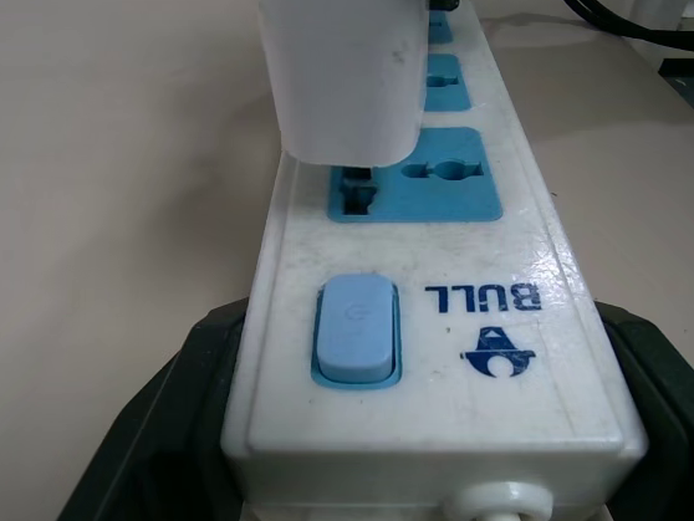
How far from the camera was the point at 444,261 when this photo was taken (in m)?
0.084

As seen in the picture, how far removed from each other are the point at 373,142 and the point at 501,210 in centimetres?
3.0

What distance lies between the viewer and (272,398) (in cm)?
6.7

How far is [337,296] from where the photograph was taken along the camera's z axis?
7.6cm

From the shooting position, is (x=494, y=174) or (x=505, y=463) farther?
(x=494, y=174)

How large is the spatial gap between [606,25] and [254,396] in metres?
0.250

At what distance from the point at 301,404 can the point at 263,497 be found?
0.018 meters

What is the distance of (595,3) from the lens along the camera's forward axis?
0.231 meters

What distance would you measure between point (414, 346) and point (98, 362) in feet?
0.250

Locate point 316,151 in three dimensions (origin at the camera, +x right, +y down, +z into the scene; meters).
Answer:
(-0.005, -0.018, 0.081)

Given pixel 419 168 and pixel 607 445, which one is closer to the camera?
pixel 607 445

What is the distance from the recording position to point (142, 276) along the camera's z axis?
0.127 meters

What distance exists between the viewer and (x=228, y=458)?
6.4 centimetres

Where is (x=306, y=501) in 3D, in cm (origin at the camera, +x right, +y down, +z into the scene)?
(-0.6, 3.7, 7.4)

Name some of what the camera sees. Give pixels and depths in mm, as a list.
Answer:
- strip [429, 346]: 72 mm
- blue switch [358, 332]: 71 mm
- charger [337, 65]: 68 mm

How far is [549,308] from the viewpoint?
0.248 feet

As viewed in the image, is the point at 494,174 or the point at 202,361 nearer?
the point at 202,361

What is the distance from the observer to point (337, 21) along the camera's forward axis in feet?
0.209
